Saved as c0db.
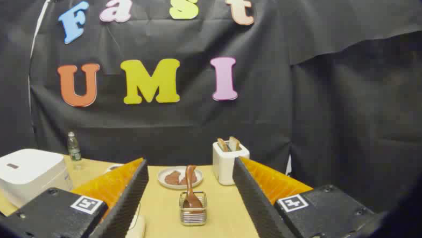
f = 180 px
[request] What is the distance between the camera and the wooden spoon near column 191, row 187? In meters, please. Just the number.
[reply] 0.468
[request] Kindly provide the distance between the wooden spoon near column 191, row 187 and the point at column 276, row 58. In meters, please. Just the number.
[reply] 1.013
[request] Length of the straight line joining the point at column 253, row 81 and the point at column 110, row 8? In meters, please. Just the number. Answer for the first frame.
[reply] 1.120
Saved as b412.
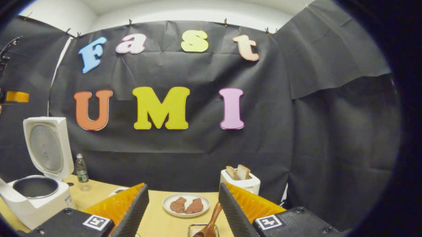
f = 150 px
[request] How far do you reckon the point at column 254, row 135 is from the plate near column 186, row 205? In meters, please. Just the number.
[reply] 0.635
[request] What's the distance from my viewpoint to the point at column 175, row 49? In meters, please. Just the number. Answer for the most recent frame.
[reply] 0.922
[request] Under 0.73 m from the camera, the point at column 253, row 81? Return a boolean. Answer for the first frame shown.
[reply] false
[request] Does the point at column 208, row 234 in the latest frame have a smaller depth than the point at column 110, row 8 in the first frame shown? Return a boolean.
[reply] true
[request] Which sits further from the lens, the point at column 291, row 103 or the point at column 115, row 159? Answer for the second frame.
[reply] point at column 291, row 103
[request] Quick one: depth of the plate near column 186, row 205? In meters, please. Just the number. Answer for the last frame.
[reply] 0.519
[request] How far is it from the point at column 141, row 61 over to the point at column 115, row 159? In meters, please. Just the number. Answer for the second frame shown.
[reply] 0.774
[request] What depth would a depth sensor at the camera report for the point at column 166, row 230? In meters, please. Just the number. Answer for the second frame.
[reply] 0.333
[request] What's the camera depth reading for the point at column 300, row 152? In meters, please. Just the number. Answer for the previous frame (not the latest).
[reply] 1.007
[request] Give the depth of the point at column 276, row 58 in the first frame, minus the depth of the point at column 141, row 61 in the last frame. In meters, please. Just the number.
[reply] 0.188
